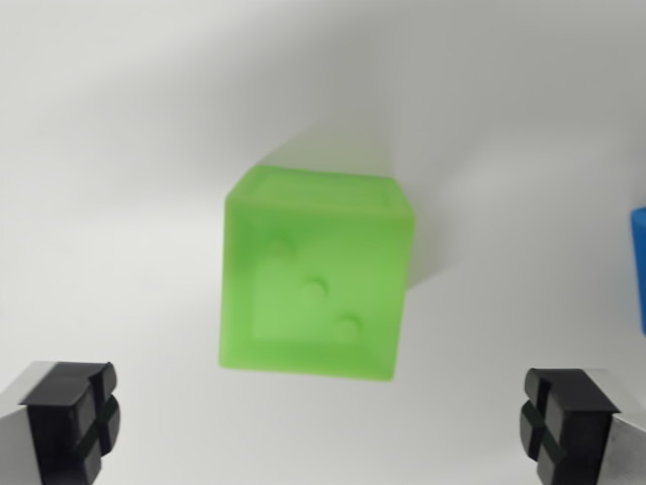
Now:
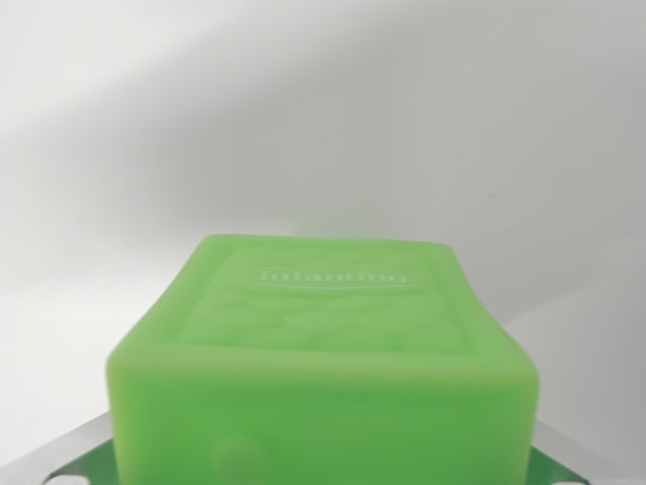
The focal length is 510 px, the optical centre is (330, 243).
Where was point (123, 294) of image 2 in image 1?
[162, 227]
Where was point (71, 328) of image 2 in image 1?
[121, 252]
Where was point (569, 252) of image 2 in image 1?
[495, 206]
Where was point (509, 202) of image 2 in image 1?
[451, 167]
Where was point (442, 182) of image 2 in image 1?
[403, 150]
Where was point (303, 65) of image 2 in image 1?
[304, 59]
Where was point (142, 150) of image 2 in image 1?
[183, 117]
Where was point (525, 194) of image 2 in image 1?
[463, 162]
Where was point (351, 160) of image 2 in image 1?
[337, 131]
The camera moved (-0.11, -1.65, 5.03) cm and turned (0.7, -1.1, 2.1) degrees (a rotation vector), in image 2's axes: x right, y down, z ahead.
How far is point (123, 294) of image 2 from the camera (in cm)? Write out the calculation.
In image 1: (162, 227)
Lens distortion: small
Without the rotation = (162, 227) rotated by (-0.7, 1.1, -2.1) degrees = (172, 239)
Parallax in y = 239 - 294 = -55 px
Pixels from centre = 239 - 243 = -4 px
Depth = (focal length × move down - pixels from centre × move ahead) / parallax = (510 × (-1.65) - (-4) × 5.03) / (-55) = (-841.5 - (-20.12)) / (-55) = -821.38 / (-55) = 14.9 cm
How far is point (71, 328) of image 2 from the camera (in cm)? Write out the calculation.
In image 1: (121, 252)
Lens distortion: small
Without the rotation = (121, 252) rotated by (-0.7, 1.1, -2.1) degrees = (133, 266)
Parallax in x = 133 - 71 = 62 px
Pixels from centre = 133 - 330 = -197 px
Depth = (focal length × move right - pixels from centre × move ahead) / parallax = (510 × (-0.11) - (-197) × 5.03) / 62 = (-56.1 - (-990.91)) / 62 = 934.81 / 62 = 15.1 cm
